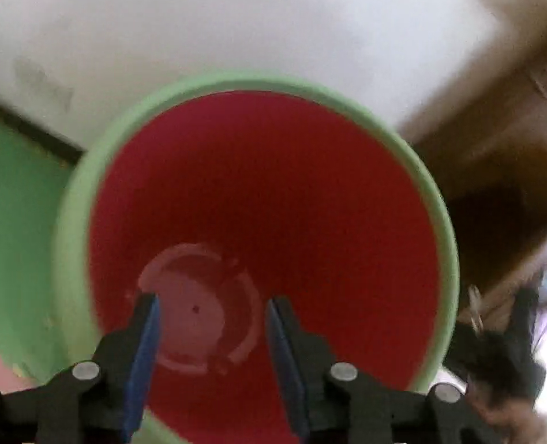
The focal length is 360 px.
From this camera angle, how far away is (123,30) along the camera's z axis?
1.454 feet

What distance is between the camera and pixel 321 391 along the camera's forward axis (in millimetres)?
73

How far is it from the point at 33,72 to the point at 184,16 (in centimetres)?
44.8

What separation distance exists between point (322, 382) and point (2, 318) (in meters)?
0.938

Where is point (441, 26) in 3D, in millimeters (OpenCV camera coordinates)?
(190, -202, 305)

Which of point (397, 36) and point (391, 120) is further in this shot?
point (391, 120)

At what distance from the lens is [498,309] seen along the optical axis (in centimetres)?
39.9

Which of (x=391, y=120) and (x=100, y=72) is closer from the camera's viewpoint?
(x=391, y=120)

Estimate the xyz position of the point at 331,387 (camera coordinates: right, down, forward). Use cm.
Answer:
(1.4, 3.7, 7.3)

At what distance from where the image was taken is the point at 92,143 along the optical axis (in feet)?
2.388

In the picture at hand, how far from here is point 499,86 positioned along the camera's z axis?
0.324 m

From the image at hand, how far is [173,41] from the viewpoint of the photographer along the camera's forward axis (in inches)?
17.22

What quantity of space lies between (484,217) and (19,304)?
1.011 metres

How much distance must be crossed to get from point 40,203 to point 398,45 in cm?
93.8

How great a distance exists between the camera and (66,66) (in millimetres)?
541

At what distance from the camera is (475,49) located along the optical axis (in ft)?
1.009

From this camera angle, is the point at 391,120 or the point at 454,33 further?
the point at 391,120

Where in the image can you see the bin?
(272, 188)
